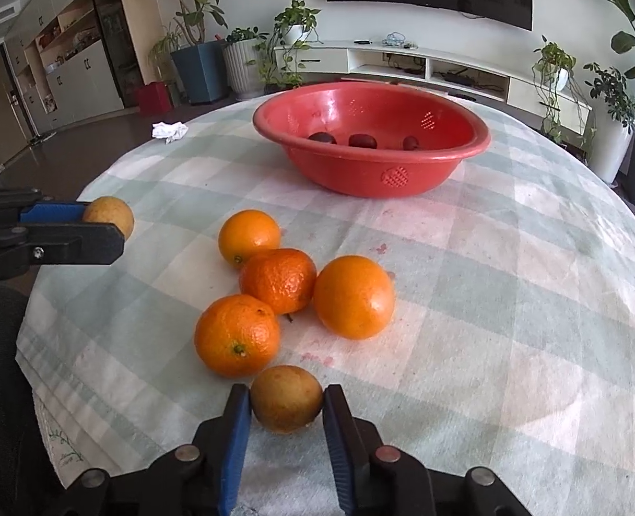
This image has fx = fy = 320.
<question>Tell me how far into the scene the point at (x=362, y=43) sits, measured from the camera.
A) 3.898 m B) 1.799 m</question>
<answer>B</answer>
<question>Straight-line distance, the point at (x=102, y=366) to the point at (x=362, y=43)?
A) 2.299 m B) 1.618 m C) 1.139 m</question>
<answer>A</answer>
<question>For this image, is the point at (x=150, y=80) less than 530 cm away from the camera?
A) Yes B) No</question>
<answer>A</answer>
